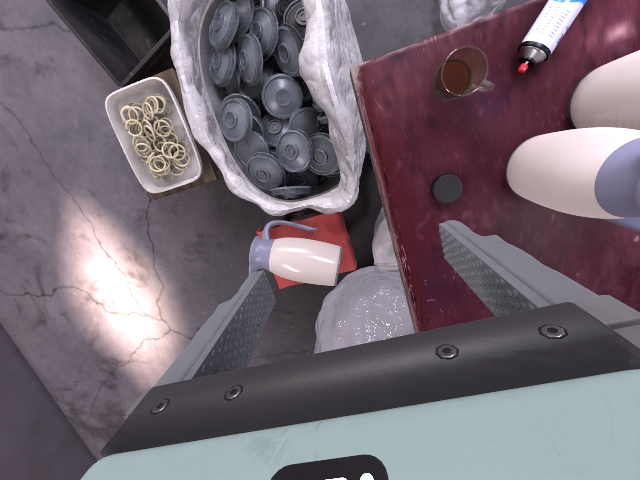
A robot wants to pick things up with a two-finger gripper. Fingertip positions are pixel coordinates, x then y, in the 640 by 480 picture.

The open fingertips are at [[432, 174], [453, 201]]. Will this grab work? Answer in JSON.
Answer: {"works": true}

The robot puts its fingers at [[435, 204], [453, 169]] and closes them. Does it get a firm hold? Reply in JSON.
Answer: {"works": true}

